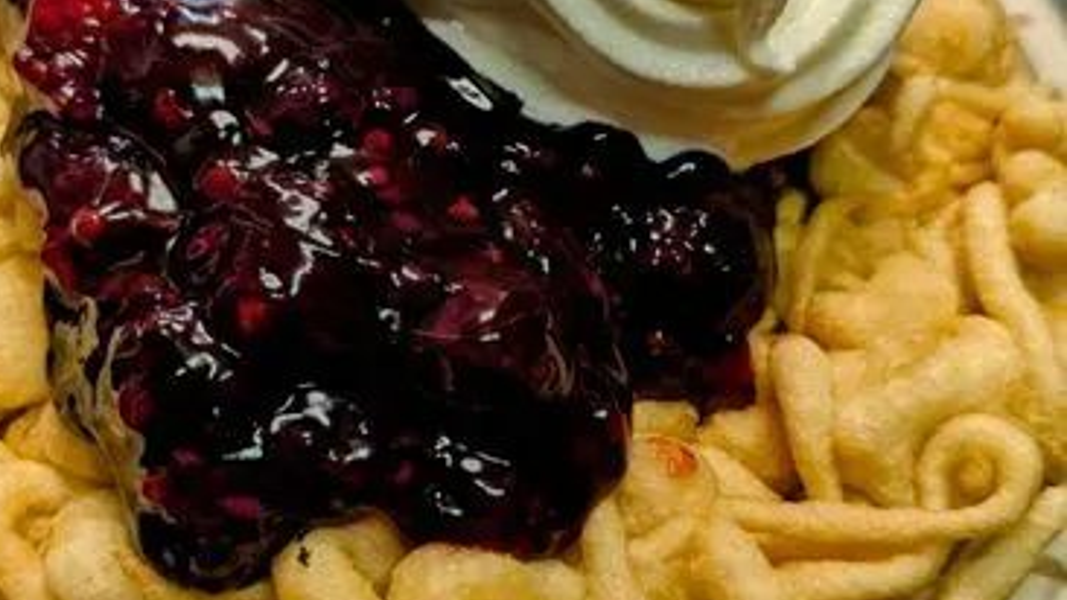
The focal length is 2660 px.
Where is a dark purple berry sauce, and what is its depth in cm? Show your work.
Pixel: (339, 246)
Endpoints: (7, 13), (625, 444)
Size in the image = sqrt((625 - 7)^2 + (444 - 13)^2) = 753 px
Actual size ≈ 12.0 cm
Depth = focal length * actual size / size in the image = 2660 * 12.0 / 753 = 42.4 cm
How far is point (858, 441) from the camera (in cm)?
43.4
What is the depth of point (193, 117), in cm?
42.8
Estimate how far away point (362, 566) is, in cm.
41.5
